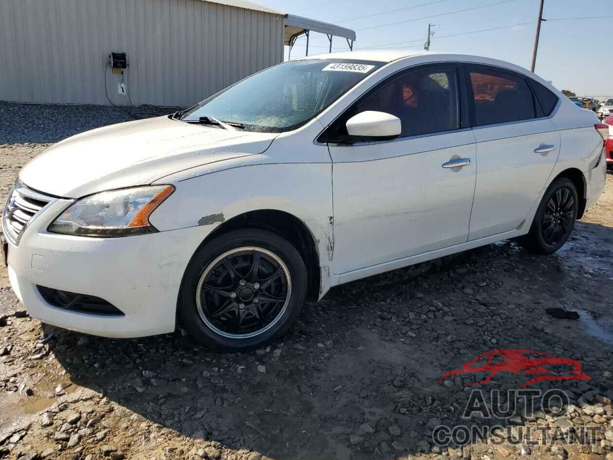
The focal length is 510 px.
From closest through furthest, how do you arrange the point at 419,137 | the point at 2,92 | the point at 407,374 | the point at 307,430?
the point at 307,430 → the point at 407,374 → the point at 419,137 → the point at 2,92

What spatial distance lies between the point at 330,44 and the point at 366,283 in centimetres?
1721

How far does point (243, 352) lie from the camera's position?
292 centimetres

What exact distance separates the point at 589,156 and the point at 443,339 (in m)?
2.58

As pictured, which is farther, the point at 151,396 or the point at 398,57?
the point at 398,57

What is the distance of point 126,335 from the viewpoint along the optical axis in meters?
2.55

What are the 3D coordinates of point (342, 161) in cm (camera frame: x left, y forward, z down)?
(-21, 301, -40)

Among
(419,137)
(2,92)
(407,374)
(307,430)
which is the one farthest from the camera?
(2,92)

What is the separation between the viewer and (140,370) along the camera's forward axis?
8.97 feet

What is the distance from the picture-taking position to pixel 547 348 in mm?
3181

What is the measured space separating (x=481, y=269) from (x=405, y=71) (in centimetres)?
192

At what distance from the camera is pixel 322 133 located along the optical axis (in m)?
3.01

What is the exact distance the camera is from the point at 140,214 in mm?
2414

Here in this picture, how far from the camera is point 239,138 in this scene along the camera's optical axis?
2885mm

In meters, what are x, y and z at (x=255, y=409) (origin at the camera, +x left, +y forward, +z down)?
(0.24, 2.49, 0.87)

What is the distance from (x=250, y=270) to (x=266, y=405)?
2.37ft

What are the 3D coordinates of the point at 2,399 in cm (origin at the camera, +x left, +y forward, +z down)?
(146, 247, 82)

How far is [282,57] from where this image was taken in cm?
1797

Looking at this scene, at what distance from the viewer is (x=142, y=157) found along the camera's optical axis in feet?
8.73

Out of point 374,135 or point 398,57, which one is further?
point 398,57

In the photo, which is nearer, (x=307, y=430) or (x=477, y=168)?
(x=307, y=430)

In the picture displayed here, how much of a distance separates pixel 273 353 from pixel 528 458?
1394 millimetres

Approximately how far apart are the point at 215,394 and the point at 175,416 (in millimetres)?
239
